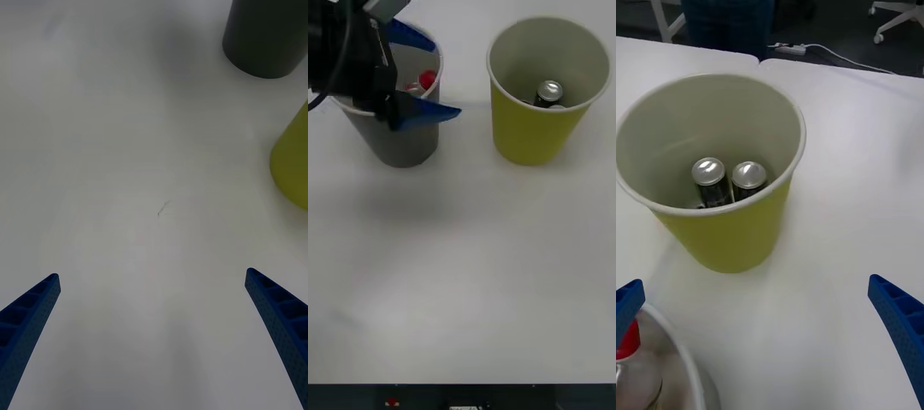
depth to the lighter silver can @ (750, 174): 371 millimeters.
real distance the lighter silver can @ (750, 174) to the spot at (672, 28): 2183 millimeters.
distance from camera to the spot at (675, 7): 2407 millimeters.
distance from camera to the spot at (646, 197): 337 millimeters.
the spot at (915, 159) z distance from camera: 573 millimeters.
